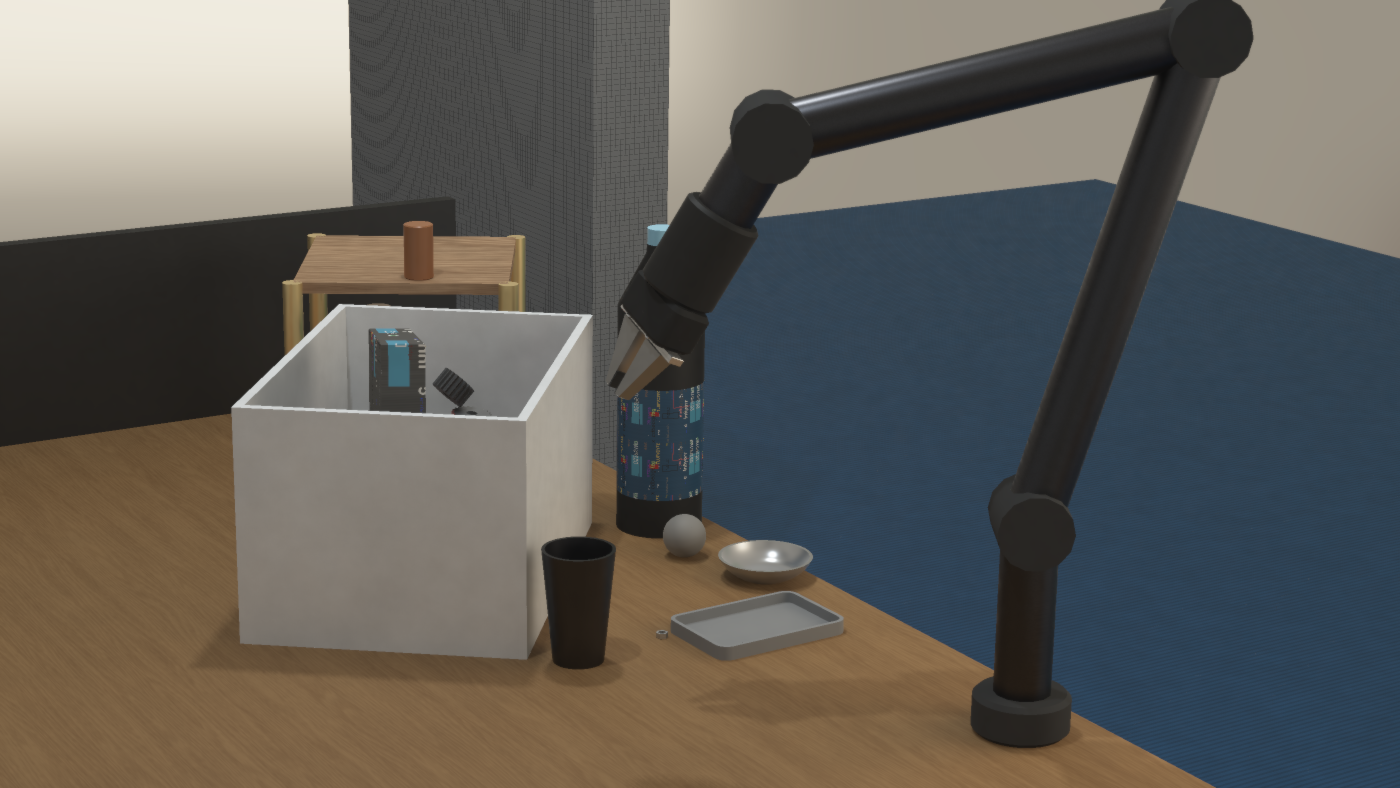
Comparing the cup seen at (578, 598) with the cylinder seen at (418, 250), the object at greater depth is the cylinder.
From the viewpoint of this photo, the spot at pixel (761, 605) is 2.36 meters away.
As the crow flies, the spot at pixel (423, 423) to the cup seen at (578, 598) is 0.20 meters.
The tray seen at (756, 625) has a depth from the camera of 2.32 meters.
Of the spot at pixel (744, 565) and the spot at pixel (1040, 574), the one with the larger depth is the spot at pixel (744, 565).
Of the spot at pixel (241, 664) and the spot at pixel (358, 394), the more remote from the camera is the spot at pixel (358, 394).
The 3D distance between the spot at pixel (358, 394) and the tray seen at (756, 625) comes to 0.52 meters.
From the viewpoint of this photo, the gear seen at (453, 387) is 2.46 meters away.
